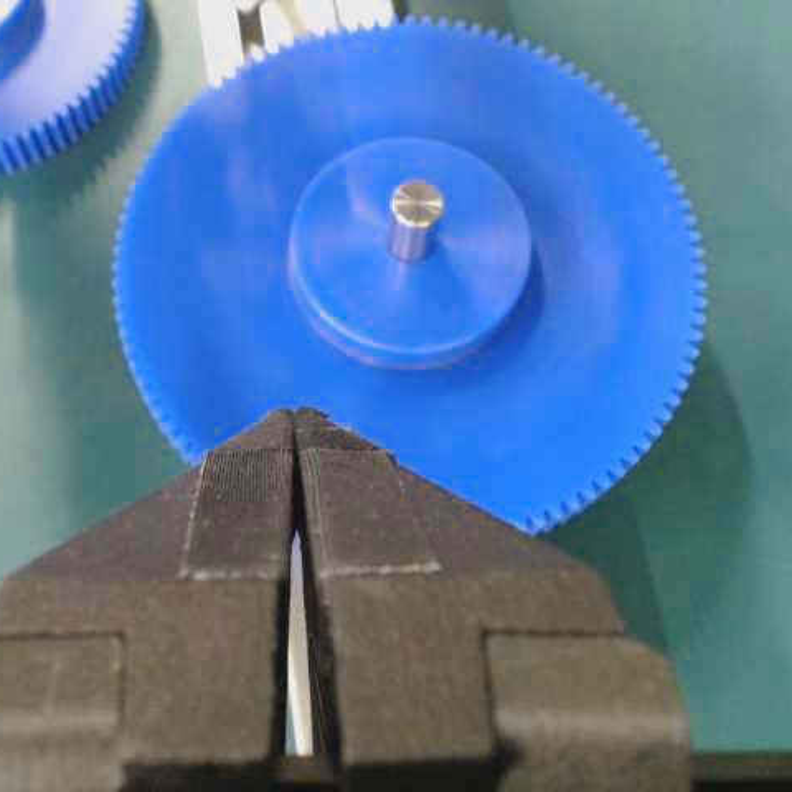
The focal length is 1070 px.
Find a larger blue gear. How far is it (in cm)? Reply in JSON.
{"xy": [530, 424], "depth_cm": 24.9}
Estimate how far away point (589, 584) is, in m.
0.090
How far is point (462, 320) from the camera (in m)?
0.246
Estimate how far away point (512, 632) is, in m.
0.083
